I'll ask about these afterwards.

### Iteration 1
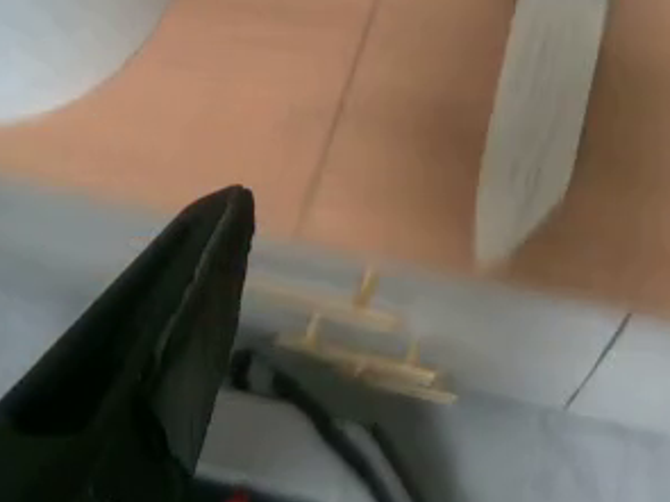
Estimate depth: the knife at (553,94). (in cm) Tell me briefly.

Depth: 33.0 cm.

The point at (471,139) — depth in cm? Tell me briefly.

The point at (471,139) sits about 34.6 cm away.

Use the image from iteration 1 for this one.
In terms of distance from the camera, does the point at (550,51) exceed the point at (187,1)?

no


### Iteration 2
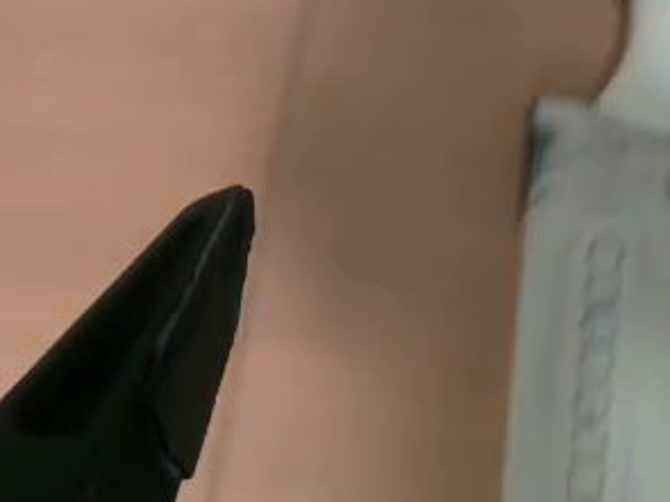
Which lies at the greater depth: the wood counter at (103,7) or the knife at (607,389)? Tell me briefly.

The more distant is the wood counter.

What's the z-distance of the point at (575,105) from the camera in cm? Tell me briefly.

About 20.5 cm from the camera.


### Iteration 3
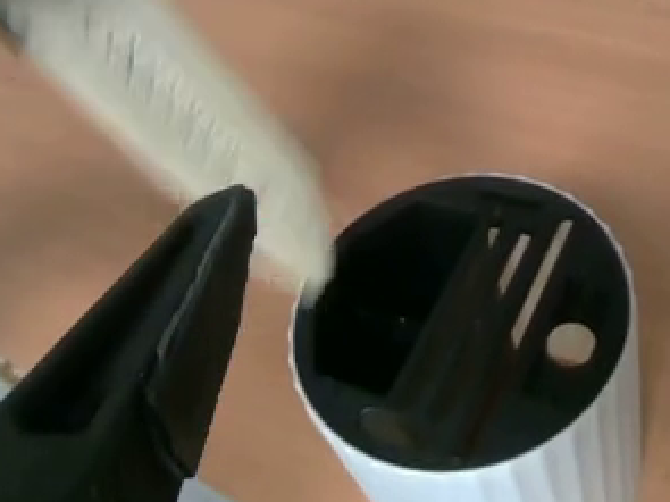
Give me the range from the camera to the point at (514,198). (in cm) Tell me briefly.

It's 33.0 cm away.

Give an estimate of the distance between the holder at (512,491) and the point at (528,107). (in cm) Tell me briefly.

Just about 45.5 cm.

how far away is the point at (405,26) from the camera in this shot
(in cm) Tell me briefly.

That's 79.1 cm.

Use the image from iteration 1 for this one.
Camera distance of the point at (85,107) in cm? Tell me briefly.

It's about 39.2 cm away.

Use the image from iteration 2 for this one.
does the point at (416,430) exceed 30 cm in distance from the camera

no

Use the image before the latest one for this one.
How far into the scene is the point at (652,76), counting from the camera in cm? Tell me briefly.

18.8 cm.

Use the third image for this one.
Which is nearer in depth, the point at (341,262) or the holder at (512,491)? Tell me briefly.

Should be the holder at (512,491).

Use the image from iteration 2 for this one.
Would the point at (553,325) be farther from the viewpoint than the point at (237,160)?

no

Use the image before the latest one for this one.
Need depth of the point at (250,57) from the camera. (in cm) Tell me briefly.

About 23.6 cm.

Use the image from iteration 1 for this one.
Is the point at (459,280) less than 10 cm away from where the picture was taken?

no

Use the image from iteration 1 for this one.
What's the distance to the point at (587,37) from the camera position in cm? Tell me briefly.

About 33.6 cm from the camera.

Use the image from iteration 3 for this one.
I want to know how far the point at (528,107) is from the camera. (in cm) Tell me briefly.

Its depth is about 67.1 cm.

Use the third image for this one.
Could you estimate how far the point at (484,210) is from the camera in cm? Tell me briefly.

The camera is 33.4 cm from the point at (484,210).

